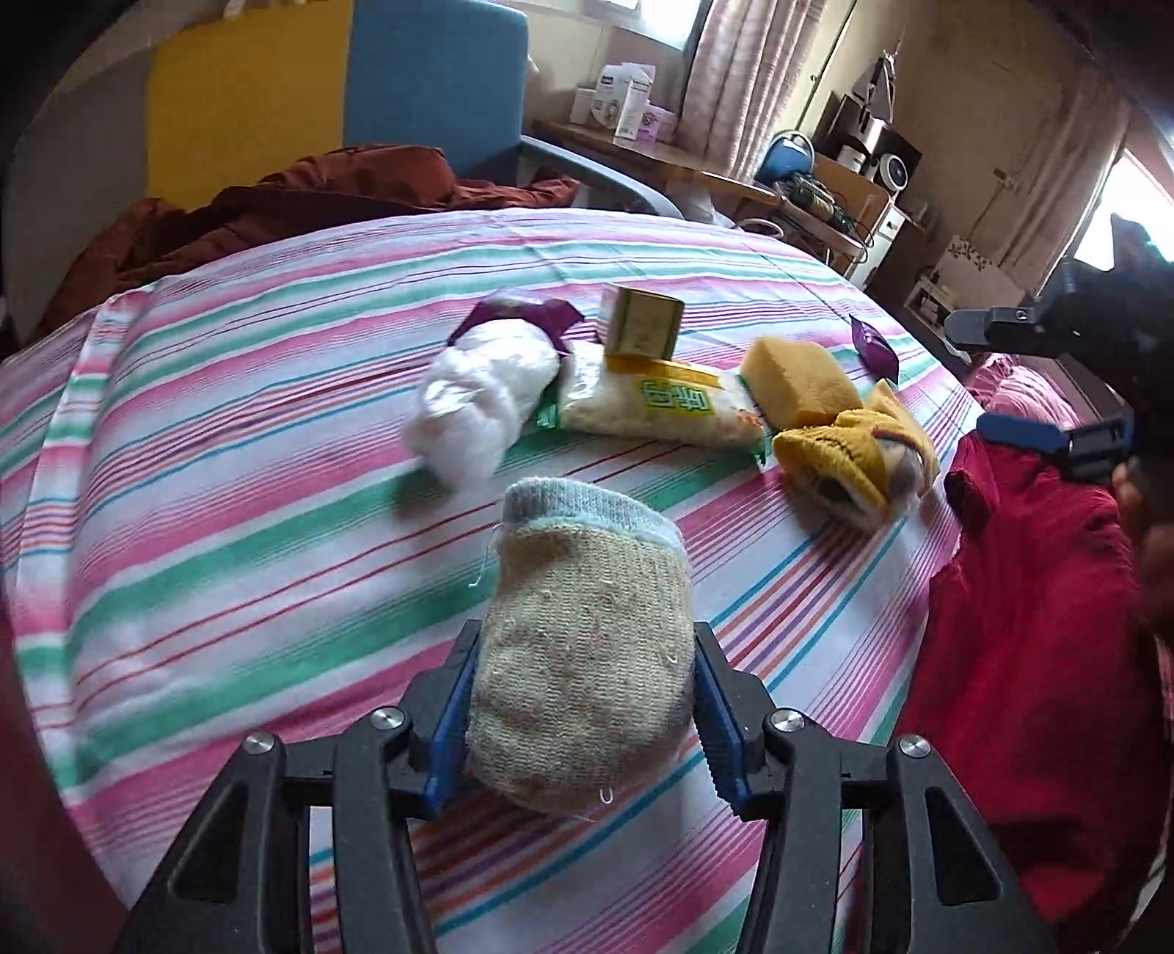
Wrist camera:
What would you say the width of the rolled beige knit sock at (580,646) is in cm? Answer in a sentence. The width across the rolled beige knit sock at (580,646) works out to 5.0 centimeters.
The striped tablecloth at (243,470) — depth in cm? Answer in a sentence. The picture puts the striped tablecloth at (243,470) at a depth of 13.7 centimeters.
